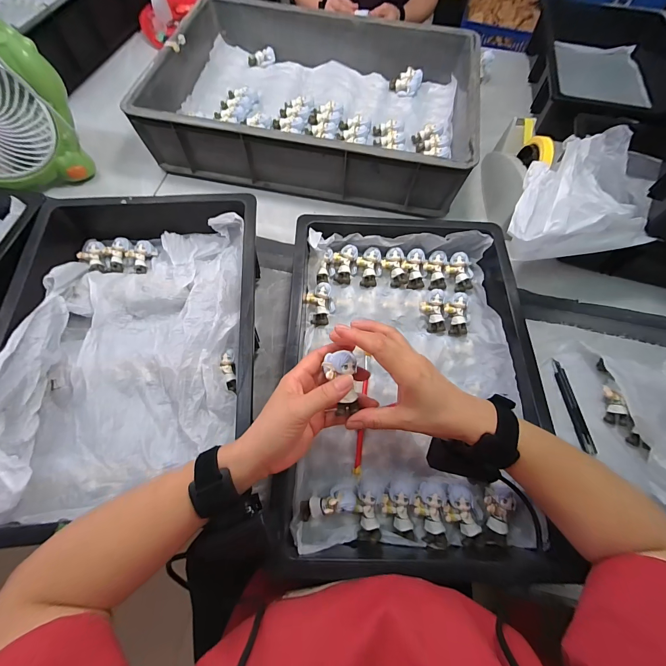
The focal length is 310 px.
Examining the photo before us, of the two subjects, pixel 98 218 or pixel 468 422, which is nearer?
pixel 468 422

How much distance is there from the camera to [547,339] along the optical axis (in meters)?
0.483

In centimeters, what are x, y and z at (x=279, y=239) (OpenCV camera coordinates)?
(-9.7, -17.0, 56.9)

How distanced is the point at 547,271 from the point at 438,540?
0.468m

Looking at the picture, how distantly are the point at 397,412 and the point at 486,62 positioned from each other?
85.1cm

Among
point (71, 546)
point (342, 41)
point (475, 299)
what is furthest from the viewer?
point (342, 41)

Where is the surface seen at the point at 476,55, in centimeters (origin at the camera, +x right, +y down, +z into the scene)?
(27.2, -52.8, 59.6)

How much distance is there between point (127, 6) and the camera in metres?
0.762

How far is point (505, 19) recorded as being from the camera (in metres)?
1.458

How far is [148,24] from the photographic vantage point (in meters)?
0.796

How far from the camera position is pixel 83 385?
0.413 m

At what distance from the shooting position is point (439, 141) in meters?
0.600

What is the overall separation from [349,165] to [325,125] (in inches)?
5.74

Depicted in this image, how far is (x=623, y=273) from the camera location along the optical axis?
52.6 cm

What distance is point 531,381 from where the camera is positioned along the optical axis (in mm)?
374

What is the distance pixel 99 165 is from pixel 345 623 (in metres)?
0.818

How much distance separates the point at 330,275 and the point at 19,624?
0.463 m

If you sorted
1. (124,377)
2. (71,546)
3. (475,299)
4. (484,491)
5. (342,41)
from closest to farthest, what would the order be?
1. (71,546)
2. (484,491)
3. (124,377)
4. (475,299)
5. (342,41)

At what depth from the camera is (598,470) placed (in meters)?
0.271

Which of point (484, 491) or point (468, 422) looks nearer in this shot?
point (468, 422)

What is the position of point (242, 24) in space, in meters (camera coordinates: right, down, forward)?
(-0.197, -0.672, 0.682)

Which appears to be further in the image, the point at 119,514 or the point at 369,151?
the point at 369,151

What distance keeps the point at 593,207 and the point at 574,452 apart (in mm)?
342
